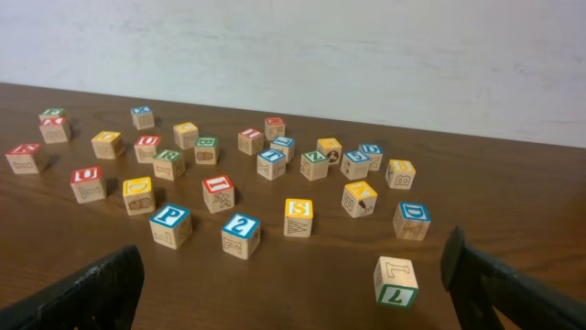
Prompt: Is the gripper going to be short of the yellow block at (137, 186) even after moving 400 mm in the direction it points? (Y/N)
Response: N

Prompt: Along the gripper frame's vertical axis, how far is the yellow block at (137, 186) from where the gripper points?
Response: down 93 mm

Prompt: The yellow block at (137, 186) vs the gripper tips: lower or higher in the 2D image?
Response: higher

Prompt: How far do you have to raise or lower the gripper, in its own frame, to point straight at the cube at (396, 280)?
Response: down 127 mm

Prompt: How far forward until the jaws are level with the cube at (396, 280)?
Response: about 120 mm

